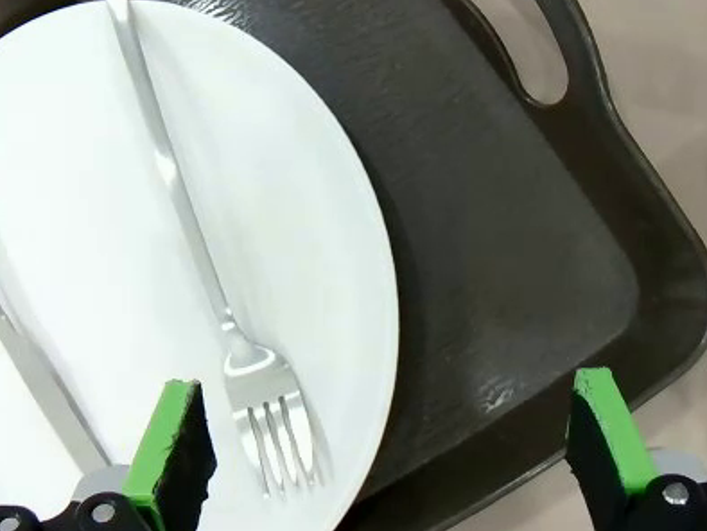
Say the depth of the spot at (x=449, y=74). 23.7cm.
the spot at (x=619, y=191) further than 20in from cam No.
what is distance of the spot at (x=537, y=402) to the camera 22.7cm.
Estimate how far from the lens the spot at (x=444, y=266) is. 23.7cm.
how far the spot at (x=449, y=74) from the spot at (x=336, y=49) 4.6cm.
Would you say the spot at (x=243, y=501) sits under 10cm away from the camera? No.
